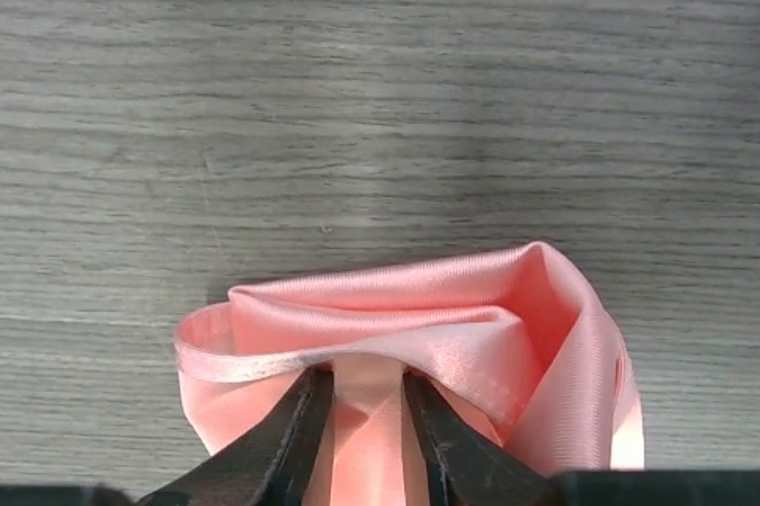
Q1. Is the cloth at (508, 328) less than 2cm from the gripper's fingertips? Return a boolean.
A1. False

